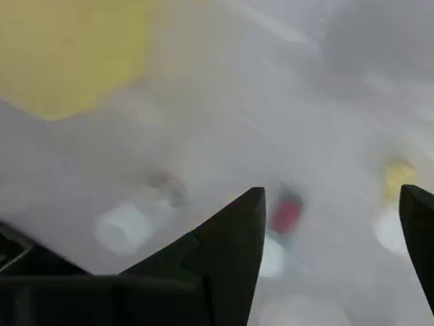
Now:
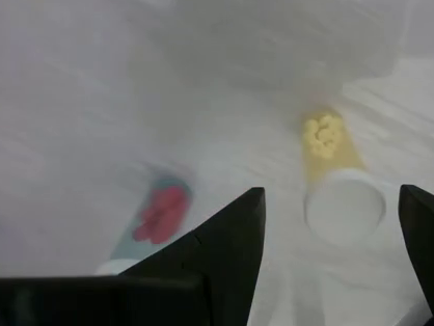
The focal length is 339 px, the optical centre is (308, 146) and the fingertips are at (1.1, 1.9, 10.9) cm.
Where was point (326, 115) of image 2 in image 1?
[402, 165]
